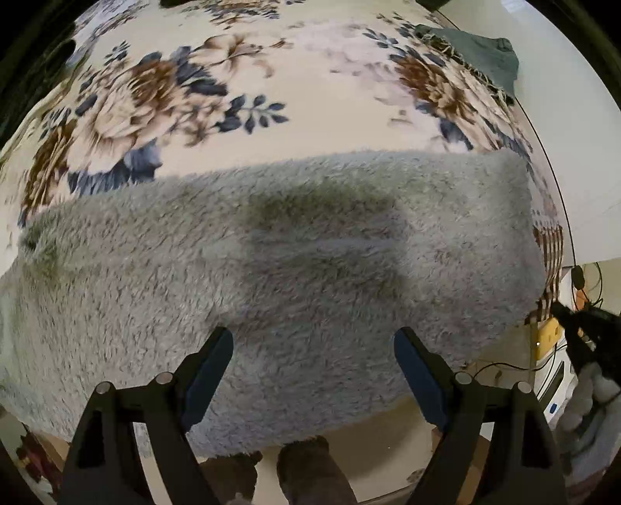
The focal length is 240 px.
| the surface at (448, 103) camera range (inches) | 10 |
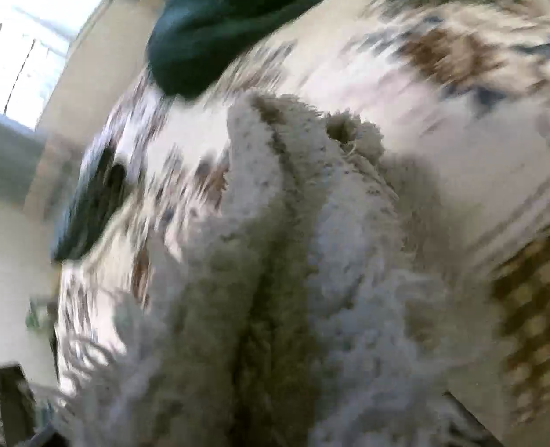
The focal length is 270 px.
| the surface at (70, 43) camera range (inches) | 44 |
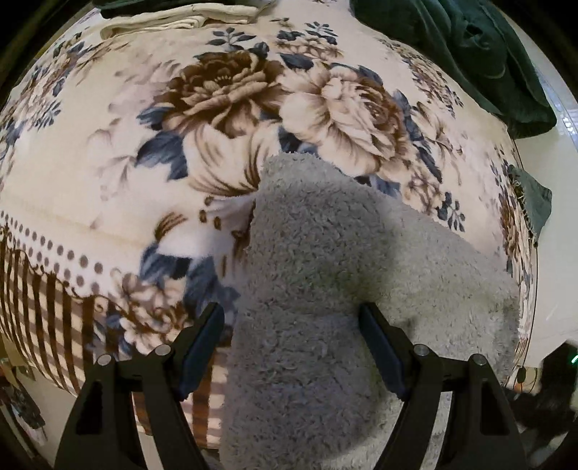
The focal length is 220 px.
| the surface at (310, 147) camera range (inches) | 8 |
